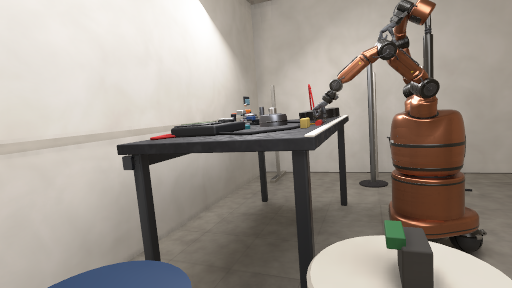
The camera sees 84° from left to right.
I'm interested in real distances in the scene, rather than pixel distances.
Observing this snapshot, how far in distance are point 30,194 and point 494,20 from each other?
14.962 feet

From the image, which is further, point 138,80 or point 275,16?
point 275,16

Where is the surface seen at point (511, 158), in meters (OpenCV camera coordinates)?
(3.011, 0.171, 3.328)

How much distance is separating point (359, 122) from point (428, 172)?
236.6 cm

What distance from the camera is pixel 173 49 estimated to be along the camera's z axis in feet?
8.174

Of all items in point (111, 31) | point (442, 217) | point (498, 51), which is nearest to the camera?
point (442, 217)

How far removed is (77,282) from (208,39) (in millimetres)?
2717

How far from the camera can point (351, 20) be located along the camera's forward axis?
148.13 inches

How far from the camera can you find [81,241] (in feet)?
5.418

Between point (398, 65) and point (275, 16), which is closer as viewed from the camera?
point (398, 65)

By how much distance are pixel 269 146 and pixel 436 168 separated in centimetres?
110.8

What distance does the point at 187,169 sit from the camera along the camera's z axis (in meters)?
2.625

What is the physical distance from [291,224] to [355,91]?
2308 mm

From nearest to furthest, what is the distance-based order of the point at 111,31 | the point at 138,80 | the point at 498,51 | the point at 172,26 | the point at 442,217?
the point at 442,217 < the point at 111,31 < the point at 138,80 < the point at 172,26 < the point at 498,51

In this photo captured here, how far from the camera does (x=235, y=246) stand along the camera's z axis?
204.7cm

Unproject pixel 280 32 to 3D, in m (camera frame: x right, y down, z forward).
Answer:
(0.358, -1.631, 4.131)

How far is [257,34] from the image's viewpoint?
426.3cm

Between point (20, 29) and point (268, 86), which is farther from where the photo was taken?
point (268, 86)

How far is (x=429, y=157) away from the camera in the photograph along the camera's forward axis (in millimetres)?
1592

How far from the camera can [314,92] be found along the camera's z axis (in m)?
4.066

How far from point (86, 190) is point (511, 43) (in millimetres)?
4411

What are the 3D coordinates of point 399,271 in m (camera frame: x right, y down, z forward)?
(0.354, 0.315, 0.697)

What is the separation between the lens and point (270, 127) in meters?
1.774
